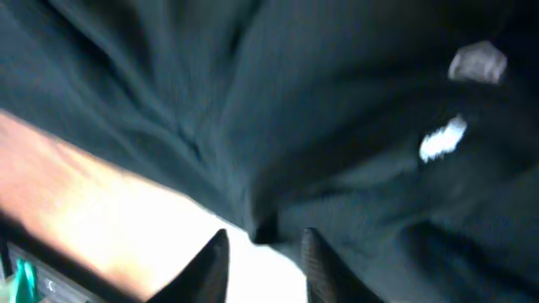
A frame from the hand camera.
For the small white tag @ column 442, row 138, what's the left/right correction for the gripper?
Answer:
right: 8.9 cm
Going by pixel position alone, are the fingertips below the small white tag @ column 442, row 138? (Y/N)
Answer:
Y
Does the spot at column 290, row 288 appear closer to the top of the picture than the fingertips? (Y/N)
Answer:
N
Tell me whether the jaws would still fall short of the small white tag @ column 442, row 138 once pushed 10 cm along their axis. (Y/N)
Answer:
N
